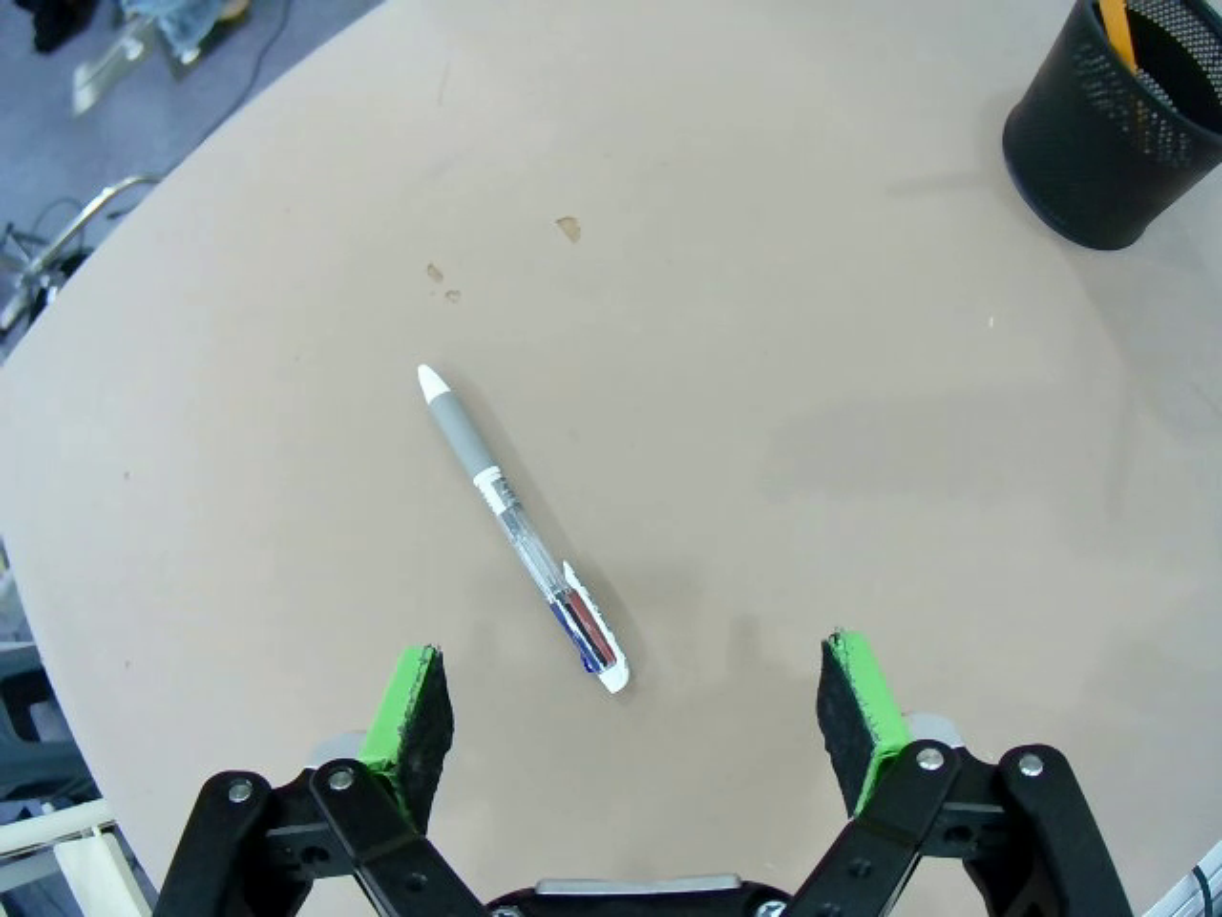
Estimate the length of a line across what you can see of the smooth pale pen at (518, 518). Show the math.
Actual size ~ 13.9 cm
Edges: (425, 365), (622, 688)
Apparent size = sqrt((622 - 425)**2 + (688 - 365)**2) = 378 px
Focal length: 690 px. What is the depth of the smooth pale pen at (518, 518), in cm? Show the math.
Distance = focal length * actual size / apparent size = 690 * 13.9 / 378 = 25.4 cm
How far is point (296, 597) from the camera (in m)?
0.261
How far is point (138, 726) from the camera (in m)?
0.267
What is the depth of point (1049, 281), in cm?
23.3
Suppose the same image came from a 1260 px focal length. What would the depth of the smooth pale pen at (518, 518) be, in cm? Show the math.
Distance = focal length * actual size / apparent size = 1260 * 13.9 / 378 = 46.3 cm
